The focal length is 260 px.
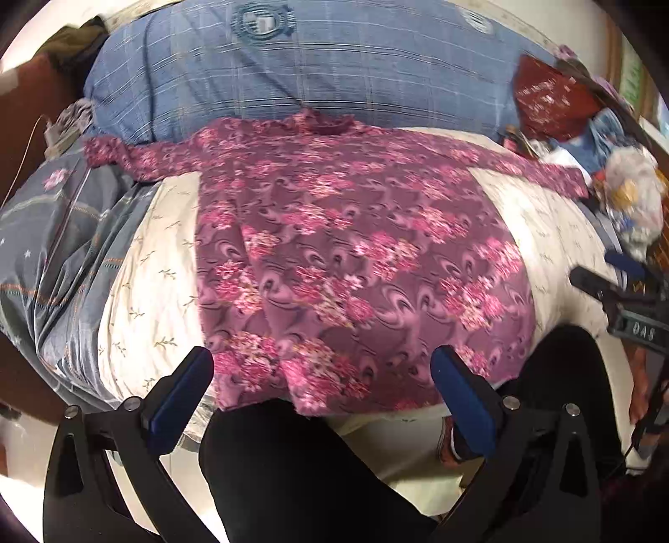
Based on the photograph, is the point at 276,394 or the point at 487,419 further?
the point at 276,394

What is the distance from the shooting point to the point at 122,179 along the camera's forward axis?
1.317 ft

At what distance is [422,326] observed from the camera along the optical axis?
0.694 ft

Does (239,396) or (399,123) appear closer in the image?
(239,396)

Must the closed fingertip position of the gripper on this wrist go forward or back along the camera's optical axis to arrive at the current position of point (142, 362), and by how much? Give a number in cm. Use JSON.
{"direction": "forward", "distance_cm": 6.1}

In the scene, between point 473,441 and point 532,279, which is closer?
point 473,441

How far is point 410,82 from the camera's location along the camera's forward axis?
1.494 feet

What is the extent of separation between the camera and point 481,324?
0.720 feet

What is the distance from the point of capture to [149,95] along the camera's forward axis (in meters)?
0.375

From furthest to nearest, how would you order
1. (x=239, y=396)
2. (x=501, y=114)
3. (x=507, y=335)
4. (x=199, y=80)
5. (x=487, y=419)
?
(x=501, y=114) > (x=199, y=80) > (x=507, y=335) > (x=239, y=396) > (x=487, y=419)

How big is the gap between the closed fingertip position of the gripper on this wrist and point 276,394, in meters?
0.090

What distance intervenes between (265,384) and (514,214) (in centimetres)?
39.6

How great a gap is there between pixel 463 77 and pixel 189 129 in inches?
26.94

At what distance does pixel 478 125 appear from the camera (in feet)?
1.710

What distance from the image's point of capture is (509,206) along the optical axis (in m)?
0.316

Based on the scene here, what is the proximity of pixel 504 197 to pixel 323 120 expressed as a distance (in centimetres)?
39.4

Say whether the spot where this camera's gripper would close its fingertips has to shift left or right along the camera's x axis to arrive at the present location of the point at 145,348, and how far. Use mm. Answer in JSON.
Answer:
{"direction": "left", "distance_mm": 176}

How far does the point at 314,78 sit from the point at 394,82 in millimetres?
185

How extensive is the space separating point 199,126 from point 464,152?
57.0 centimetres

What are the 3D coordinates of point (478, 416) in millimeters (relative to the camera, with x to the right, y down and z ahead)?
(47, 44, 61)

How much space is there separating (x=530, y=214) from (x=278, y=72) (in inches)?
21.98

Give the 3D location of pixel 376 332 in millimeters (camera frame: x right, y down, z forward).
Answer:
(41, 48, 210)

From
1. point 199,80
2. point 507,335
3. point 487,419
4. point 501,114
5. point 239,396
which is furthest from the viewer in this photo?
point 501,114

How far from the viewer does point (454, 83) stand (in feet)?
1.483

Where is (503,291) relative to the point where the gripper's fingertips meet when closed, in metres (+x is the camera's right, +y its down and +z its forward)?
(0.193, -0.018, 0.103)

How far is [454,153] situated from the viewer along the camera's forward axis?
1.336ft

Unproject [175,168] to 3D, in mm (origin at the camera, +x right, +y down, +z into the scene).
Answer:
(-306, -216, 420)
